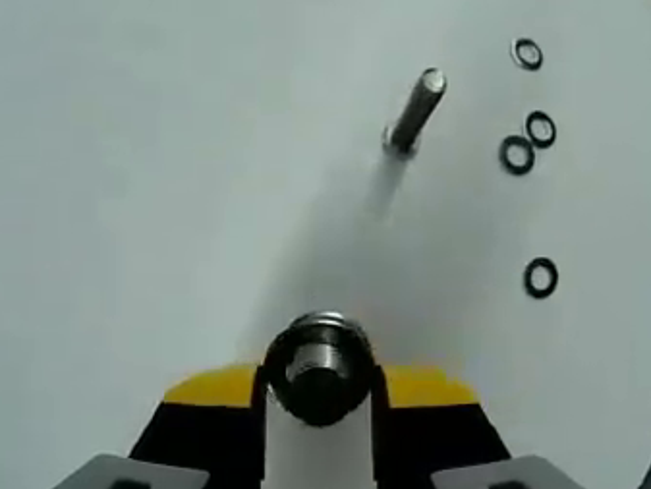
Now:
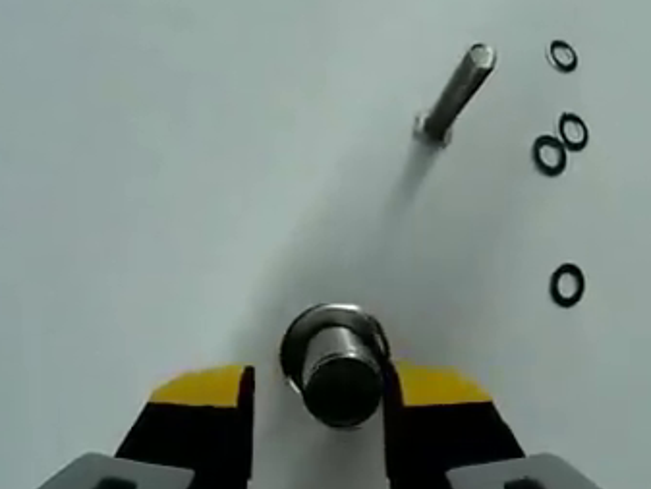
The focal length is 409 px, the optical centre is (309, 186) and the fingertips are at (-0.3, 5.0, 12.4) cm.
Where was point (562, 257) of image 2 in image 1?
[534, 252]
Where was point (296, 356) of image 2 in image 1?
[281, 364]
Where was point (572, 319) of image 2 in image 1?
[547, 311]
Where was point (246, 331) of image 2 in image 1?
[245, 338]
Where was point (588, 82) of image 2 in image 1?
[555, 78]
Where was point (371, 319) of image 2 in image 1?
[353, 325]
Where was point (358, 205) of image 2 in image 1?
[339, 215]
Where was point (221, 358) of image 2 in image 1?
[230, 359]
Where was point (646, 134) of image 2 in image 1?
[617, 124]
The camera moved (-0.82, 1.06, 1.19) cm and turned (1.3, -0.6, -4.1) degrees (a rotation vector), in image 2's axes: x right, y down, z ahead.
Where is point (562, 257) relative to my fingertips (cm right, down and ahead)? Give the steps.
Same point in image 1: (534, 252)
Lens distortion: too large to triangulate
Depth ≈ 15.3 cm
Right of the camera ≈ 11.1 cm
Down from the camera ≈ 3.1 cm
Offset = (right, down, depth) - fingertips = (11.1, 3.1, 15.3) - (-0.3, 5.0, 12.4) = (11.4, -1.9, 2.9) cm
If I closed now, would that point be between the fingertips? no
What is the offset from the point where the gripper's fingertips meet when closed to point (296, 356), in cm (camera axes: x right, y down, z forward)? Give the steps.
Same point in image 1: (281, 364)
Lens distortion: too large to triangulate
Depth ≈ 13.6 cm
Right of the camera ≈ -0.4 cm
Down from the camera ≈ 6.0 cm
Offset = (right, down, depth) - fingertips = (-0.4, 6.0, 13.6) - (-0.3, 5.0, 12.4) = (-0.1, 1.0, 1.2) cm
If I closed now, would that point be between the fingertips? maybe
